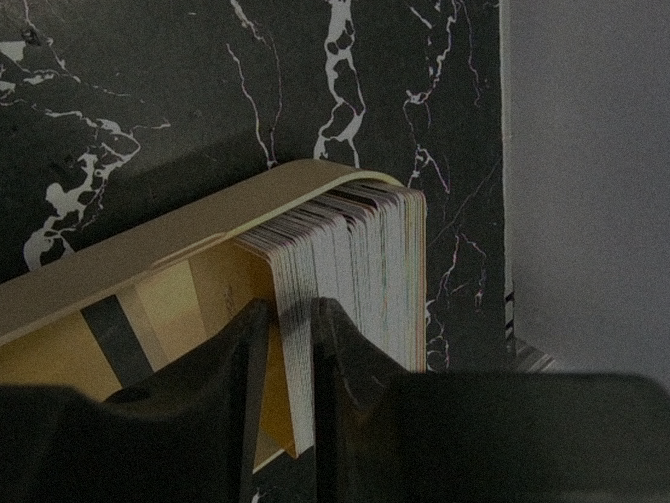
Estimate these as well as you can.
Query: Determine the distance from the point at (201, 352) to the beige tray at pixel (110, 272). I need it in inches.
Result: 2.1
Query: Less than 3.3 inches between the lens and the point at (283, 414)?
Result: No
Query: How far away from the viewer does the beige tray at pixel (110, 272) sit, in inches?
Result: 5.2
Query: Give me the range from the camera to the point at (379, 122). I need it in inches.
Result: 8.9
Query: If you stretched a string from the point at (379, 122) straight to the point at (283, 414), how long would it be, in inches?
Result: 5.4
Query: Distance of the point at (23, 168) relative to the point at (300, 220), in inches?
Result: 3.4
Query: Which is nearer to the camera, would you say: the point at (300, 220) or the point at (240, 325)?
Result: point at (240, 325)
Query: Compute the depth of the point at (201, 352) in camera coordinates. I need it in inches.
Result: 3.7
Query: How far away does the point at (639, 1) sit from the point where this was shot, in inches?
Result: 9.7
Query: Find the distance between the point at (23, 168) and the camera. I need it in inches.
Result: 5.6
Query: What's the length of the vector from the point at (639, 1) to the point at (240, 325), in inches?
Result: 10.4
